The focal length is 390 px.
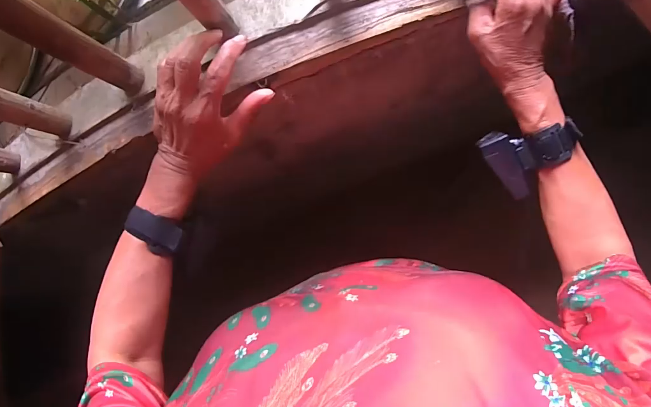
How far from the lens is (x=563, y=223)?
1.056 feet

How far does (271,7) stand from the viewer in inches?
13.59

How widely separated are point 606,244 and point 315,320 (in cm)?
27.5

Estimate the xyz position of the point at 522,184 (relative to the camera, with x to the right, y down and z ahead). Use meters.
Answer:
(0.190, -0.016, 0.347)

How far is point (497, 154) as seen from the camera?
0.344 m

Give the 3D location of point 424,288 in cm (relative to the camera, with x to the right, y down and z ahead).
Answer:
(6.9, 6.2, 27.1)

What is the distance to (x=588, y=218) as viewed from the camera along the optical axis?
0.304m

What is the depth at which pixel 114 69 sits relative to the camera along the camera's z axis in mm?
320

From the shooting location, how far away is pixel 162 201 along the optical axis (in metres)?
0.353

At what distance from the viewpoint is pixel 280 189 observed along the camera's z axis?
0.751 meters

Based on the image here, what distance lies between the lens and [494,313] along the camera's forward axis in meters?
0.232

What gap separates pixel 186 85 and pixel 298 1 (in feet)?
0.446

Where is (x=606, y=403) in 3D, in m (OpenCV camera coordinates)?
(0.144, 0.115, 0.152)

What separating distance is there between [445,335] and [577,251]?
19.4 centimetres

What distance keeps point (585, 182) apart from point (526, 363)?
0.681 feet

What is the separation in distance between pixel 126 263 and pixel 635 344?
41.5cm

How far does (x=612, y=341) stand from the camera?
199 millimetres
